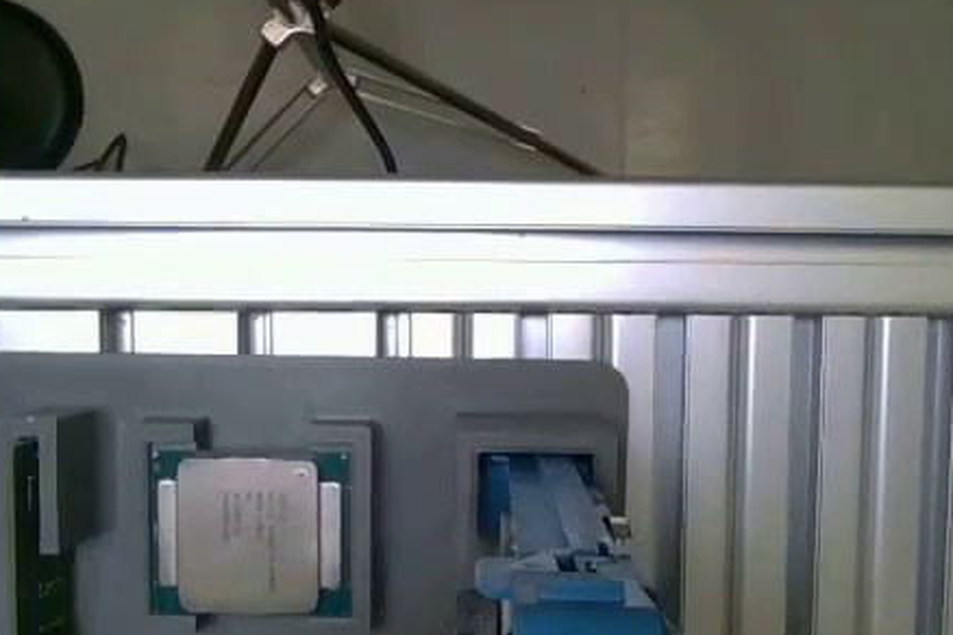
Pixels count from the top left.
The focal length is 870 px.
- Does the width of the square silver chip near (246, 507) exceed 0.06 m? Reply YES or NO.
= NO.
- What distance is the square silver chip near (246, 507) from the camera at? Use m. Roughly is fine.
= 0.23
